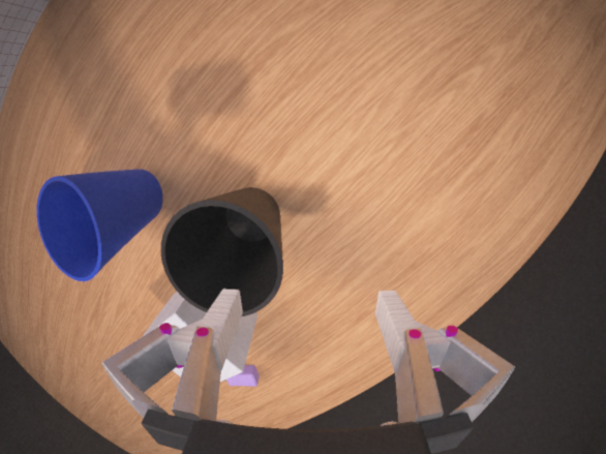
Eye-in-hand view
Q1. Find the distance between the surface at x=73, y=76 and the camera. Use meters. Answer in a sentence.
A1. The estimated depth of the surface at x=73, y=76 from the camera is 0.174 m.

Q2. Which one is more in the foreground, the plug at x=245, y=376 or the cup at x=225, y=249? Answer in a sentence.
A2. Comparing the plug at x=245, y=376 with the cup at x=225, y=249, the nearer to the camera is the cup.

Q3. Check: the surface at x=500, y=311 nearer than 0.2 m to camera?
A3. no

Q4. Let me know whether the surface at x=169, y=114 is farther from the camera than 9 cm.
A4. yes

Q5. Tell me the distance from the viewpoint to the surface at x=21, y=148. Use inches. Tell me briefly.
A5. The depth of the surface at x=21, y=148 is 7.7 in.

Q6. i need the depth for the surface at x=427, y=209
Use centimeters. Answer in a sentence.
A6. In this image, the depth of the surface at x=427, y=209 is roughly 21.8 cm.

